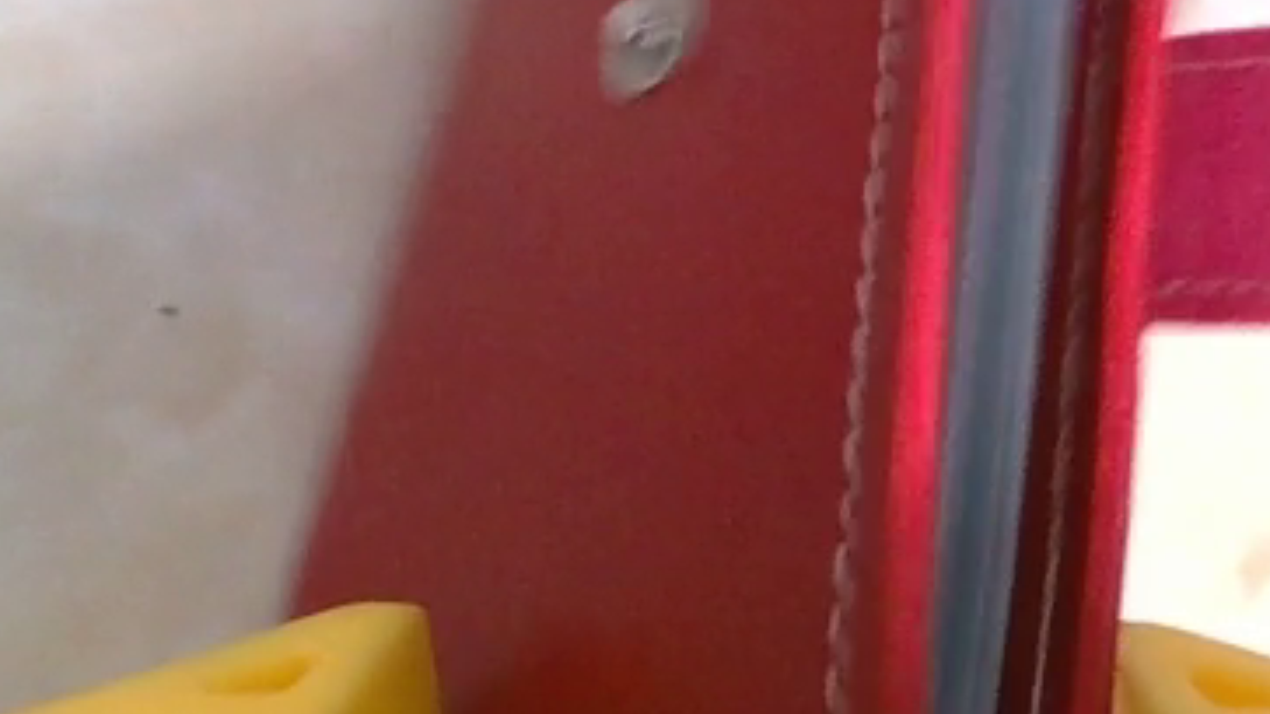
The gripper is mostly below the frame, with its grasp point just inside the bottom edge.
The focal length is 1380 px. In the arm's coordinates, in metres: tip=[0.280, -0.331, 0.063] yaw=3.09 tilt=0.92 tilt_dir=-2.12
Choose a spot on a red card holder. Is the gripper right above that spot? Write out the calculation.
Red card holder: at (697, 379)
Going straight down, the gripper lands at: (755, 682)
Error right in the picture ~ -0.009 m
Error up in the picture ~ 0.020 m
Picture right, in the arm's axes = (cos(yaw), sin(yaw)) = (cos(3.09), sin(3.09)) = (-0.999, 0.052)
Picture up, in the arm's axes = (-sin(yaw), cos(yaw)) = (-0.052, -0.999)
Move = error right * picture right + error up * picture up = -0.009 * (-0.999, 0.052) + 0.020 * (-0.052, -0.999) = (0.008, -0.020) m
Goal = tip + move = (0.280, -0.331) + (0.008, -0.020) = (0.288, -0.351) m
Length of the move = sqrt(0.008**2 + (-0.020)**2) = 0.022 m
Lined up (within 0.02 m)? 0.022 >= 0.02, so no
